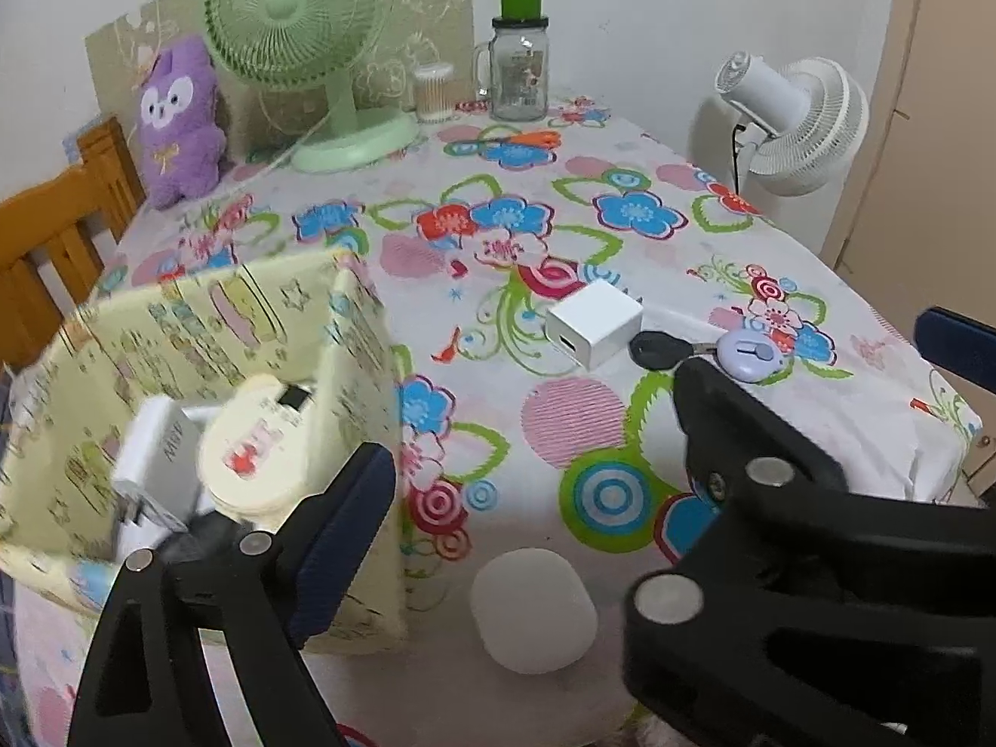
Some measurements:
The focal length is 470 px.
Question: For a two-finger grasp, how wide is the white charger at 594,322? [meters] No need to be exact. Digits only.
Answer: 0.05

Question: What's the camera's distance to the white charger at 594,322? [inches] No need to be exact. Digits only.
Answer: 10

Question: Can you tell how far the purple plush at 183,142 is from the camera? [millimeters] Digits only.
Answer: 397

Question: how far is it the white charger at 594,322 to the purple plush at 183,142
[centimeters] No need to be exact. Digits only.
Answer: 55

